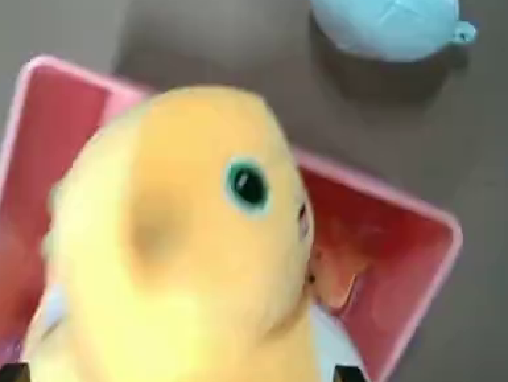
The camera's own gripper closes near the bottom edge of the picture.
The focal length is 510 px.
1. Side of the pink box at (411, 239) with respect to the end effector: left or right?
Confirmed: right.
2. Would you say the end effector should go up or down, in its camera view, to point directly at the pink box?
Move up in the image.
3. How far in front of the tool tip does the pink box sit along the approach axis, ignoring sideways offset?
0.15 m more.
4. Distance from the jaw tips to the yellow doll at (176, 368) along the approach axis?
0.04 m.
